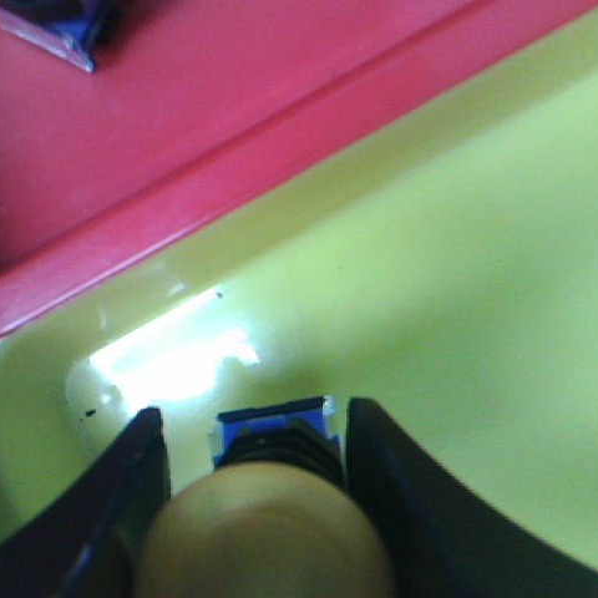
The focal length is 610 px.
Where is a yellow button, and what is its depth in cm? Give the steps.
Pixel: (262, 537)
Opposite edges: (150, 530), (374, 530)
Size in the image = 374 - 150 = 224 px
True size ≈ 3.1 cm
Distance from the camera = focal length · true size / size in the image = 610 · 3.1 / 224 = 8.4 cm
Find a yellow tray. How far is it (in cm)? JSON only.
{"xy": [480, 313], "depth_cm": 17.7}
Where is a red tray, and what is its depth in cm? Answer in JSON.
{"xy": [107, 163], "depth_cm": 18.6}
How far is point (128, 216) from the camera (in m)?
0.155
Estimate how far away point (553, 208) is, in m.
0.177
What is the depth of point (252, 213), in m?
0.161
